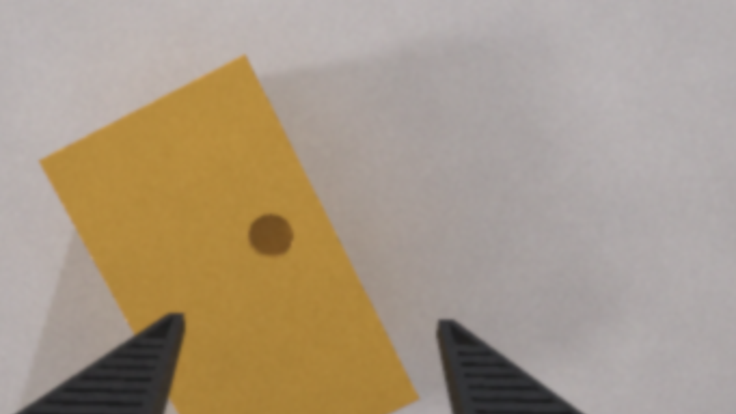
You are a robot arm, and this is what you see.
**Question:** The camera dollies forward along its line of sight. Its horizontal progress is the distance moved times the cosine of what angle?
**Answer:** Approx. 82°.

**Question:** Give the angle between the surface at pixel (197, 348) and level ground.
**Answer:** Approx. 0°.

